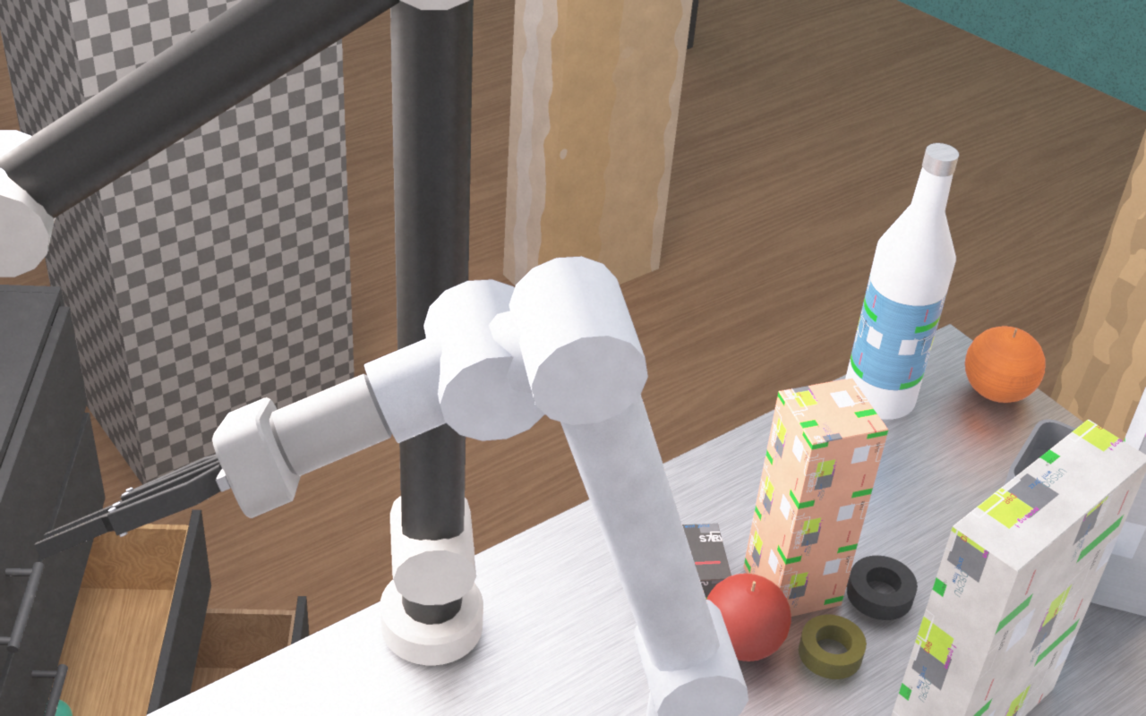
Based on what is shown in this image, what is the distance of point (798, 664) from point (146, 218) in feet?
4.59

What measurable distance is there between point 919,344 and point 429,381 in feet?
2.44

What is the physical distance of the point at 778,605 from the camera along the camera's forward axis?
131.6 centimetres

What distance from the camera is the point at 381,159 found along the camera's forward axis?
3.52 meters

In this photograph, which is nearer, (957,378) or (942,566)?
(942,566)

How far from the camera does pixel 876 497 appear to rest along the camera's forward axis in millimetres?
1511

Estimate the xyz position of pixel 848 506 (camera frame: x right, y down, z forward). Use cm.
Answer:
(23.2, 12.5, 131.0)

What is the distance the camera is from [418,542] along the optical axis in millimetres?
1245

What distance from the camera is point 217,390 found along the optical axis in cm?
264.9

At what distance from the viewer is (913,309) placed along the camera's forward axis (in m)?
1.50

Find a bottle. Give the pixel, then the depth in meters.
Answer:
[906, 294], 1.494 meters

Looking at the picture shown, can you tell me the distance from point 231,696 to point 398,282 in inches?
16.45

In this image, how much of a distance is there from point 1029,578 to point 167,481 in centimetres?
59.4

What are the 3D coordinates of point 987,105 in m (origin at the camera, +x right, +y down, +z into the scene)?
(1.036, -0.632, 3.879)

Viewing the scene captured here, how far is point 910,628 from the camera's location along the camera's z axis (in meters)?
1.39

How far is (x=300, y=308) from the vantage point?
265.8cm

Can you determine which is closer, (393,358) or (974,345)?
(393,358)

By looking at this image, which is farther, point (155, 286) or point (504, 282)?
point (504, 282)
